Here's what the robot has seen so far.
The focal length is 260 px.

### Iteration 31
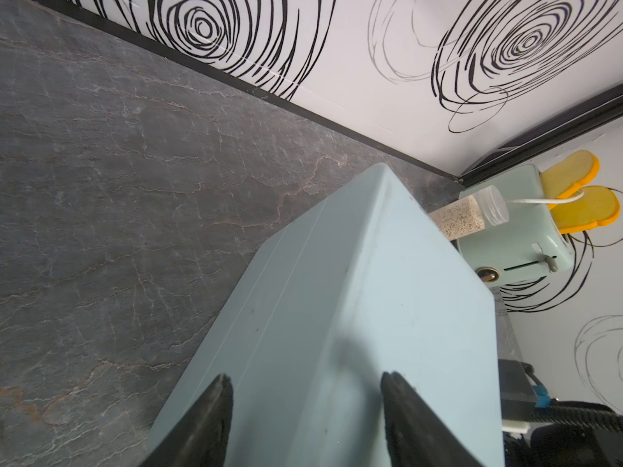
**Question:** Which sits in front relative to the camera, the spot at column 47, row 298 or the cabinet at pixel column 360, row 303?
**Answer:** the cabinet at pixel column 360, row 303

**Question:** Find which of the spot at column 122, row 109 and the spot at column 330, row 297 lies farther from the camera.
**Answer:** the spot at column 122, row 109

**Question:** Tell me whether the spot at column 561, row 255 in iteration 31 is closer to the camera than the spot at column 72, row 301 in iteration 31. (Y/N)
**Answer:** N

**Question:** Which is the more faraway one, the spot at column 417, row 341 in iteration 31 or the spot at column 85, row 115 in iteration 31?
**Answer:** the spot at column 85, row 115 in iteration 31


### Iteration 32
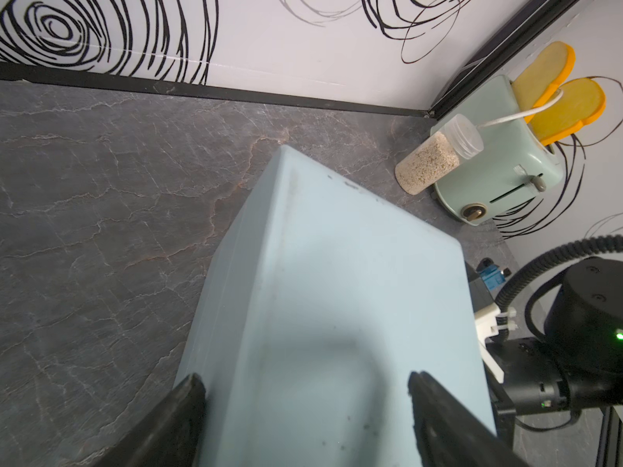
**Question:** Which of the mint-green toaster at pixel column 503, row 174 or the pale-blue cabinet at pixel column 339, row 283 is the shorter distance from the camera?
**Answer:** the pale-blue cabinet

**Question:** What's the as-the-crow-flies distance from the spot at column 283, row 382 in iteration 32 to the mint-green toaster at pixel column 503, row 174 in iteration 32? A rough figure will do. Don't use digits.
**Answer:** forty-eight centimetres

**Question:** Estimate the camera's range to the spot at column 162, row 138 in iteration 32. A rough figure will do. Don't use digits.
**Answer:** twenty-seven centimetres

